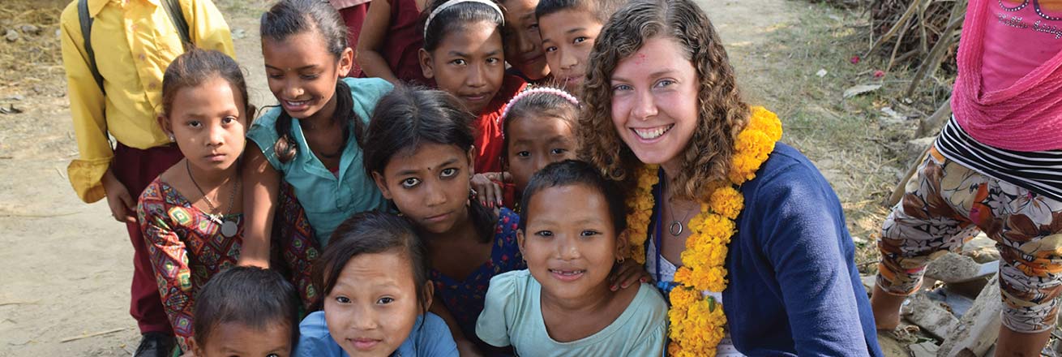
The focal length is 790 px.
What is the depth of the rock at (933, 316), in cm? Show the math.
Endpoints: (906, 300), (953, 330)
True size ~ 24.0 cm
Apparent size = sqrt((953 - 906)**2 + (330 - 300)**2) = 56 px
Distance = focal length * true size / apparent size = 790 * 24.0 / 56 = 338.6 cm
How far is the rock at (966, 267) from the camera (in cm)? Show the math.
Endpoints: (931, 261), (996, 272)
True size ~ 29.9 cm
Apparent size = sqrt((996 - 931)**2 + (272 - 261)**2) = 66 px
Distance = focal length * true size / apparent size = 790 * 29.9 / 66 = 357.9 cm
